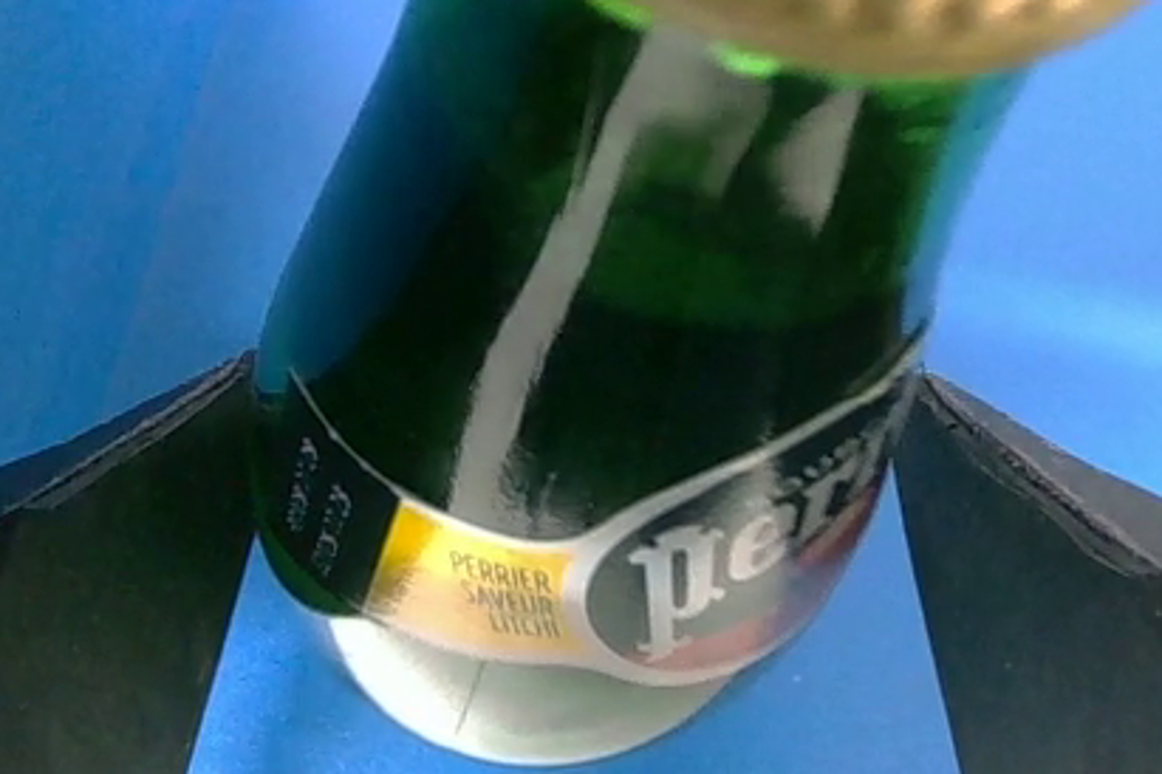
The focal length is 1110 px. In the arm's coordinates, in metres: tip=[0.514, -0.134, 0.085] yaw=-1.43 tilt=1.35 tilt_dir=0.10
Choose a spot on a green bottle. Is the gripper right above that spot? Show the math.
Green bottle: pixel (603, 213)
Going straight down, the gripper lands at: (582, 392)
Gap right in the image ≈ -0.008 m
Gap up in the image ≈ -0.011 m (as if seen from straight overhead; perspective puts the point's pixel above the landing spot)
Image right, in the arm's axes = (cos(yaw), sin(yaw)) = (cos(-1.43), sin(-1.43)) = (0.140, -0.990)
Image up, in the arm's axes = (-sin(yaw), cos(yaw)) = (0.990, 0.140)
Move = gap right * image right + gap up * image up = -0.008 * (0.140, -0.990) + (-0.011) * (0.990, 0.140) = (-0.012, 0.006) m
New position = tip + move = (0.514, -0.134) + (-0.012, 0.006) = (0.502, -0.128) m
Distance to move = sqrt((-0.012)^2 + 0.006^2) = 0.013 m
Lined up (within 0.02 m)? 0.013 < 0.02, so yes
